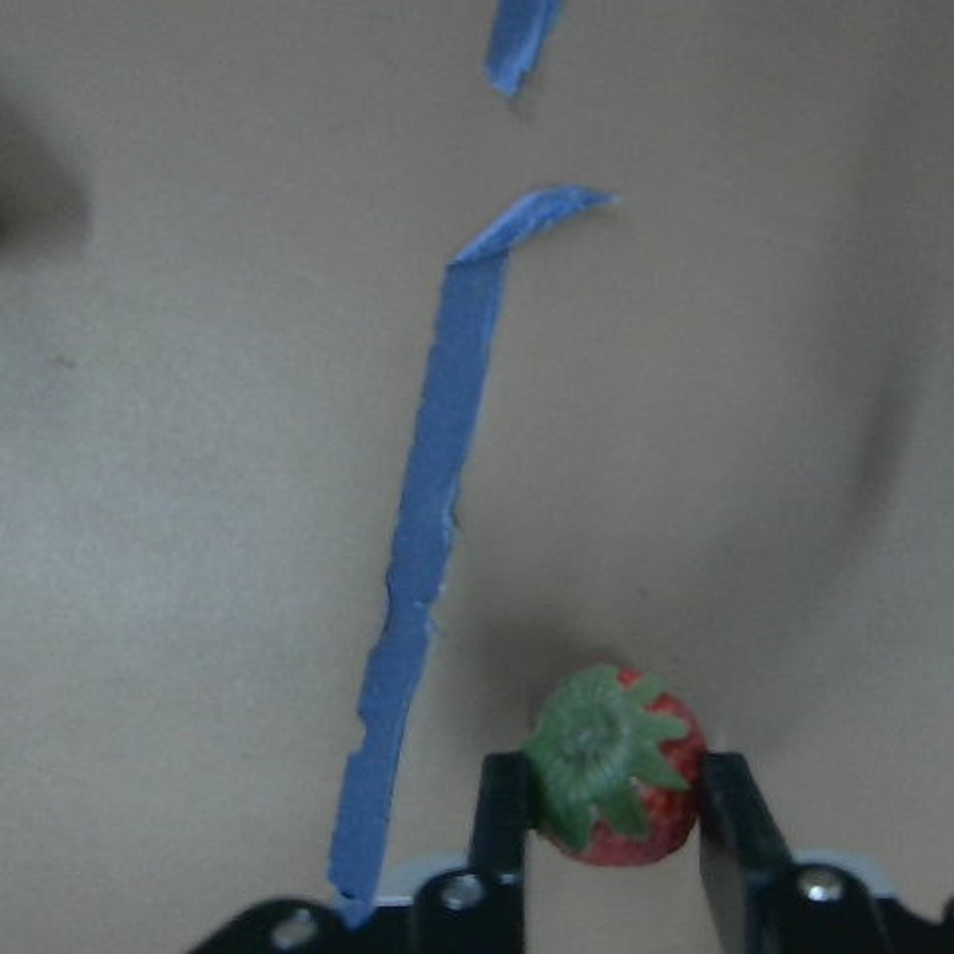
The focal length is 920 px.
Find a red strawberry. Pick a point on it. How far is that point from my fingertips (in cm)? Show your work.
Where the fingertips would meet: at (613, 812), depth ≈ 16.0 cm
Red strawberry: at (613, 750), depth ≈ 14.4 cm
Forward = object depth - fingertip depth = 14.4 - 16.0 = -1.6 cm
Right of the fingertips ≈ -0.1 cm
Down from the fingertips ≈ -1.6 cm
Straight-line distance = √(forward² + right² + down²) = √((-1.6)² + (-0.1)² + (-1.6)²) = 2.3 cm
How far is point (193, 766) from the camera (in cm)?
16.2
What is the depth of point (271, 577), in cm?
15.6
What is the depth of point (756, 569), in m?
0.165
